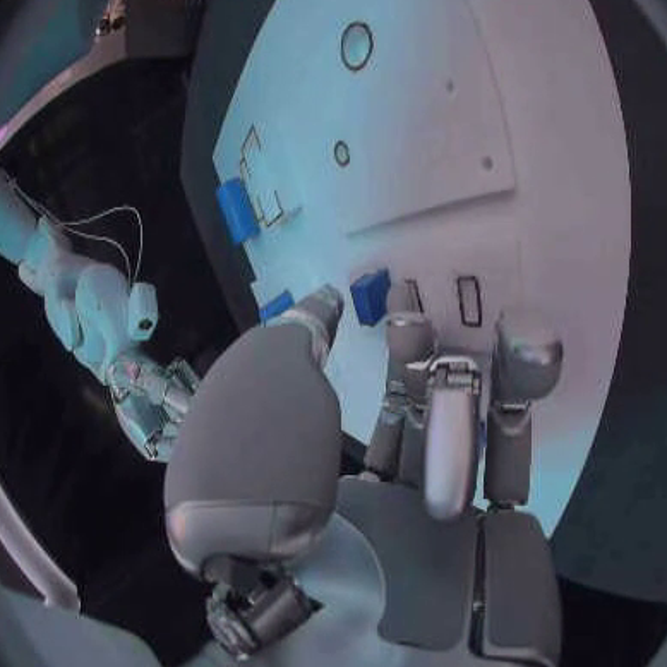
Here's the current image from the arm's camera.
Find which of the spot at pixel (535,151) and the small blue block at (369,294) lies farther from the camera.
small blue block at (369,294)
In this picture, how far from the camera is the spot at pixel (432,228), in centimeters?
11.5
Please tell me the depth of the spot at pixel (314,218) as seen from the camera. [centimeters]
18.1
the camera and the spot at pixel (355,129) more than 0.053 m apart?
Yes.
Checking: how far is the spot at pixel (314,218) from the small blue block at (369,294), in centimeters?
8.2
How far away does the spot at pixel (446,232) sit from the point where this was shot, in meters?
0.110
